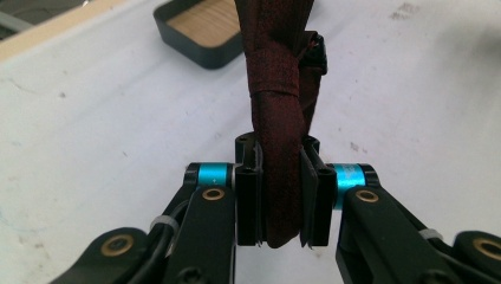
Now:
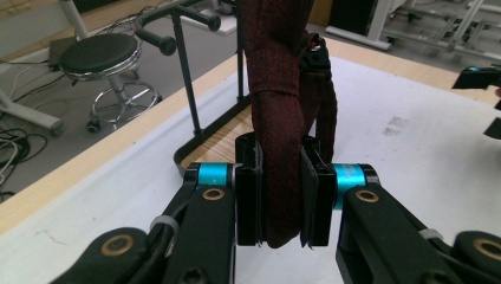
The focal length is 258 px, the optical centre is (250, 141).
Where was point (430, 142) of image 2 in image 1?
[440, 29]
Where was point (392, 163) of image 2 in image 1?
[395, 45]
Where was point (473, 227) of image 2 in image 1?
[468, 104]
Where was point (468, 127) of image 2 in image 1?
[486, 17]
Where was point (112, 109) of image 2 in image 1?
hidden
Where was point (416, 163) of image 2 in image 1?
[420, 47]
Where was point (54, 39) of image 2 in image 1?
out of view
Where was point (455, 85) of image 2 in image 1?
out of view
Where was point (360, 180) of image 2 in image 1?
on the gripper
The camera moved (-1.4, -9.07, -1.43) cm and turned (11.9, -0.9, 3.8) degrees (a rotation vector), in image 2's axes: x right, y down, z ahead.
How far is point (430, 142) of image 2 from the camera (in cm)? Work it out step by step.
Same point in image 1: (440, 29)
Lens distortion: small
With the camera's turn undone = (440, 29) rotated by (-11.9, 0.9, -3.8) degrees = (427, 76)
Shift in y = 76 − 142 = -66 px
Pixels from centre = 76 − 141 = -65 px
Depth = (focal length × move down − pixels from centre × move ahead) / shift = (258 × (-9.07) − (-65) × (-1.43)) / (-66) = (-2340.06 − 92.95) / (-66) = -2433.01 / (-66) = 36.9 cm
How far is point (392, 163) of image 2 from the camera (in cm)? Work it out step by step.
Same point in image 1: (395, 45)
Lens distortion: small
With the camera's turn undone = (395, 45) rotated by (-11.9, 0.9, -3.8) degrees = (387, 93)
Shift in y = 93 − 163 = -70 px
Pixels from centre = 93 − 141 = -48 px
Depth = (focal length × move down − pixels from centre × move ahead) / shift = (258 × (-9.07) − (-48) × (-1.43)) / (-70) = (-2340.06 − 68.64) / (-70) = -2408.7 / (-70) = 34.4 cm
